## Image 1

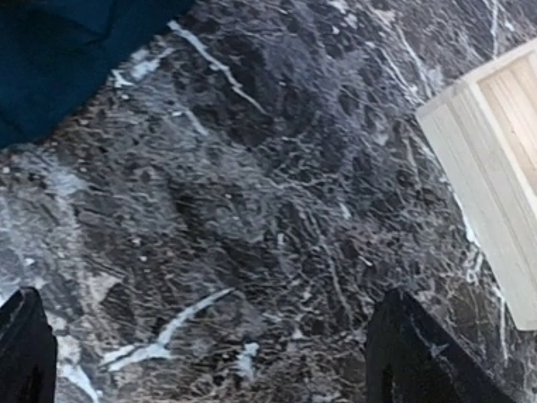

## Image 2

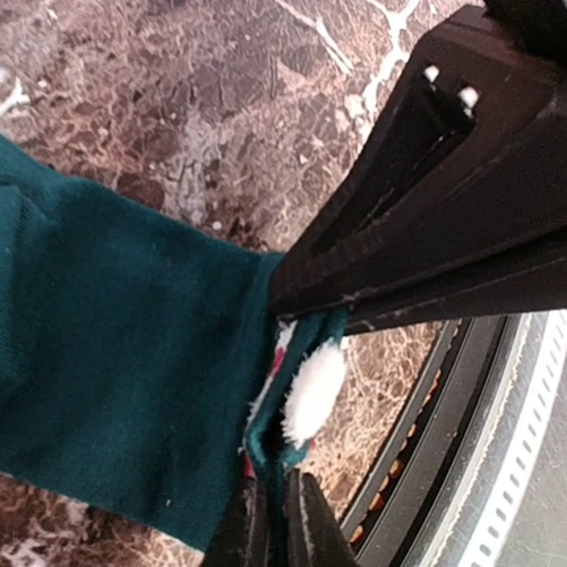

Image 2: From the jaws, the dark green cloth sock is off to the left as seen in the photo.
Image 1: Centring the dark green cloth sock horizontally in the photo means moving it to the right.
